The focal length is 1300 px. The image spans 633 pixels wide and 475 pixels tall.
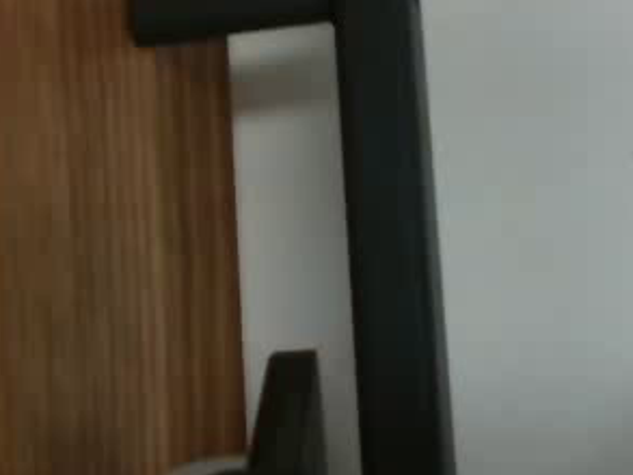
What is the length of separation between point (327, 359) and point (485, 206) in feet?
0.15

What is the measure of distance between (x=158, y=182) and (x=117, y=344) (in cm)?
3.8

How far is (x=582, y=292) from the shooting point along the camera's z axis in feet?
0.86

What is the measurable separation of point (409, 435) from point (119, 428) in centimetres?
4.5

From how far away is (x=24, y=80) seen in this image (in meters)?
0.19

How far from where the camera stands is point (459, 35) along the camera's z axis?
0.28 meters

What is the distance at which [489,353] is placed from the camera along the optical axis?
267 mm

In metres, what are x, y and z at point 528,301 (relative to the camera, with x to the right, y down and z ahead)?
(0.044, 0.013, 0.267)

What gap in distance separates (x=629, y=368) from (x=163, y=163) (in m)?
0.10

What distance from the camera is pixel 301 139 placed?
286 mm

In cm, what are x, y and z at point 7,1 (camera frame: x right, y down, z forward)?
(-4.3, -3.3, 18.6)

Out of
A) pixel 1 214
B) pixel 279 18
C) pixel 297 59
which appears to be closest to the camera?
pixel 1 214

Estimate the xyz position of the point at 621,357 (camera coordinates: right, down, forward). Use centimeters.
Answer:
(6.1, 2.4, 25.9)

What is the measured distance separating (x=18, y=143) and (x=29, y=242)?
0.01 metres

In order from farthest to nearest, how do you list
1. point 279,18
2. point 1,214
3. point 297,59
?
point 297,59 → point 279,18 → point 1,214

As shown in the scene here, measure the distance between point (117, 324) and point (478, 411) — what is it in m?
0.09

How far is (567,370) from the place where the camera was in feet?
0.86

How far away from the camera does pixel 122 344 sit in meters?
0.21

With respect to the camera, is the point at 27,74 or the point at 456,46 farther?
the point at 456,46

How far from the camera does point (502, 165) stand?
0.27 m

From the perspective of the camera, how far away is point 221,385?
0.26 m

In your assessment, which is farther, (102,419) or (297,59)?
(297,59)
